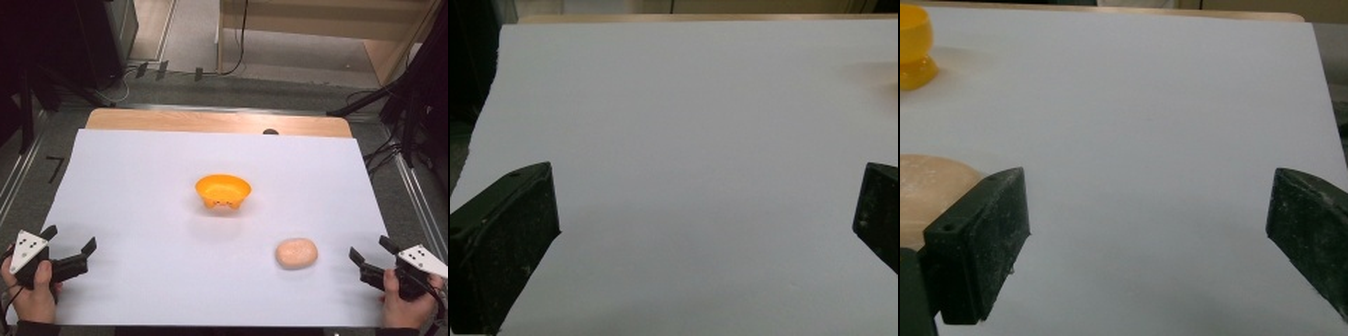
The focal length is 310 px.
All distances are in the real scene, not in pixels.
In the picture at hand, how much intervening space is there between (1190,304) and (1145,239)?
0.118 feet

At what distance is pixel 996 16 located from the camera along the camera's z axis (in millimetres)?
444

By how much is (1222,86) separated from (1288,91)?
0.051 metres

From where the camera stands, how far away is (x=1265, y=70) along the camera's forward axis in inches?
10.51

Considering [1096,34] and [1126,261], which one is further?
[1096,34]

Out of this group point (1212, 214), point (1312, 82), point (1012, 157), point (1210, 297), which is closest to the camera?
point (1210, 297)

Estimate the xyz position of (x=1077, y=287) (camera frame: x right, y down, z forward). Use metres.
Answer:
(-0.021, 0.053, 0.134)

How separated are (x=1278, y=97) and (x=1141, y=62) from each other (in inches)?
4.97

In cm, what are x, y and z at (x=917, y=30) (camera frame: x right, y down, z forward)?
(-17.5, -11.7, 25.6)

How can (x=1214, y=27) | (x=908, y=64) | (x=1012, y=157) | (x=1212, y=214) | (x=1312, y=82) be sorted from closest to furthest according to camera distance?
(x=1212, y=214)
(x=1012, y=157)
(x=1312, y=82)
(x=908, y=64)
(x=1214, y=27)

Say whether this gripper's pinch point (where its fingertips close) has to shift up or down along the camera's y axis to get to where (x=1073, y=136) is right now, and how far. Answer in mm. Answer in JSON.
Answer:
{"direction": "up", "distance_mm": 28}

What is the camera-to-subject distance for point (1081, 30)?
370 mm

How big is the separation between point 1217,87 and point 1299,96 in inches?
2.47

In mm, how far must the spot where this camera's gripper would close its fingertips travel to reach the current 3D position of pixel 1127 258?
48

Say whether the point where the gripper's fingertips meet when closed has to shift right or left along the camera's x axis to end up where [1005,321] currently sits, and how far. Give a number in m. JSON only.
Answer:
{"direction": "left", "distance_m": 0.057}

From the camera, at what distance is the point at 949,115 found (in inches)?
9.73

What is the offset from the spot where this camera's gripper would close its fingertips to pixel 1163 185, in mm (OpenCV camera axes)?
(14, 4, 63)

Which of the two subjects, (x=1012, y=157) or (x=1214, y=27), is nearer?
(x=1012, y=157)

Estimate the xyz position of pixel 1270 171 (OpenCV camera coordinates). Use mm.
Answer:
(87, 2, 181)

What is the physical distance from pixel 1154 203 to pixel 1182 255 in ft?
0.106

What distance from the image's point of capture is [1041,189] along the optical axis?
0.577 ft

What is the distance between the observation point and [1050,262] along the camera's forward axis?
0.463 ft

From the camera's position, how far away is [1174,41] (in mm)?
323

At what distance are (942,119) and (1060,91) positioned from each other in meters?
0.097

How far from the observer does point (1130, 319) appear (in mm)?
123

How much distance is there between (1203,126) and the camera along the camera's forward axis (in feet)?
0.700

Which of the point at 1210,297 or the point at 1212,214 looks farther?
the point at 1212,214
